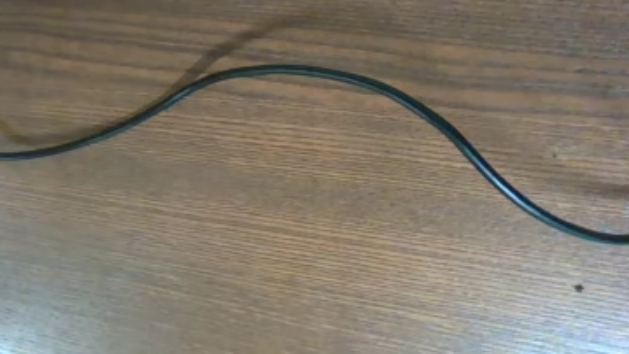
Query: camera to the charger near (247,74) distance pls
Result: Approximately 29.0 cm
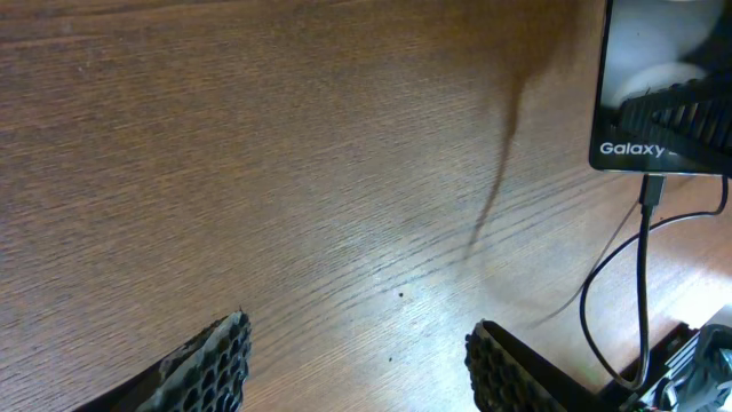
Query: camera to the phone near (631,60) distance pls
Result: Approximately 19.7 cm
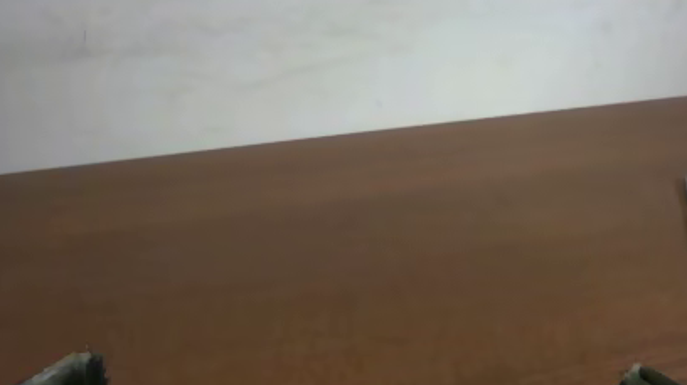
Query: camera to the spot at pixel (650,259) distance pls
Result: Approximately 39.1 cm
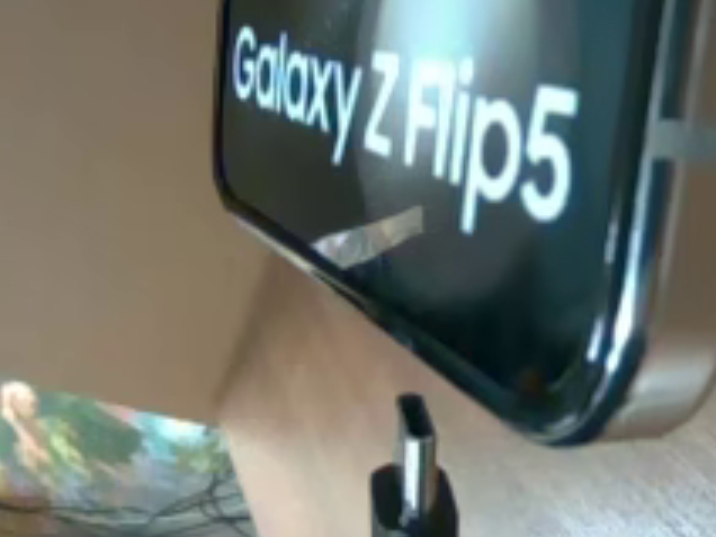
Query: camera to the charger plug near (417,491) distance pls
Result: Approximately 8.8 cm
